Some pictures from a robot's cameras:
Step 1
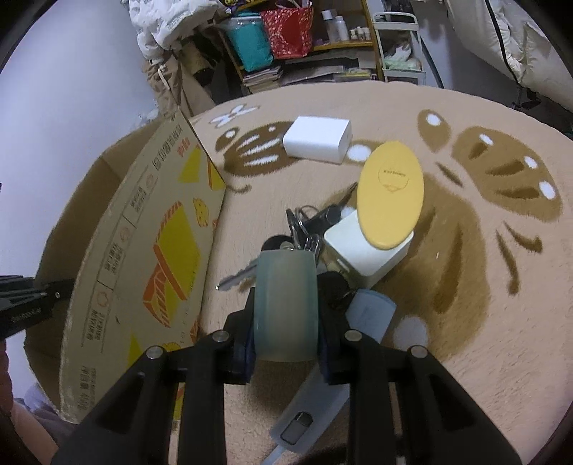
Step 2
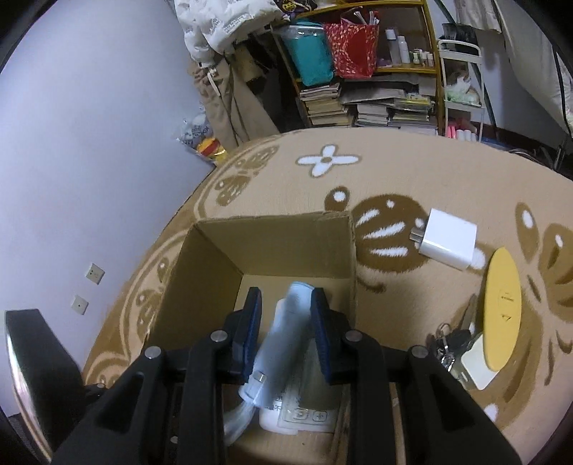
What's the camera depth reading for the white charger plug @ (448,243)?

Roughly 18.2 centimetres.

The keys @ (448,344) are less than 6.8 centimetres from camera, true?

Nope.

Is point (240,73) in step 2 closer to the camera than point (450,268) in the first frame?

Nope.

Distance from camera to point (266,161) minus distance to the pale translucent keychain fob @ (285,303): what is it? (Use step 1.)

Roughly 15.7 centimetres.

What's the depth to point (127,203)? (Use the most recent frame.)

Roughly 90.5 centimetres.

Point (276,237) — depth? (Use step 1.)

Roughly 15.7 centimetres.

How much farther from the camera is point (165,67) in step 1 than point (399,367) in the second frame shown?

65.0 centimetres.

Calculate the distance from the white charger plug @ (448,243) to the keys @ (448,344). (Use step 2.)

Roughly 10.1 centimetres.

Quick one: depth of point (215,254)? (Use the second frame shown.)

Roughly 22.2 centimetres.

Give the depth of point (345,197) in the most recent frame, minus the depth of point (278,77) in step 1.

-56.6 centimetres.

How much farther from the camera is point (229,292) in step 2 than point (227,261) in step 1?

5.4 centimetres.

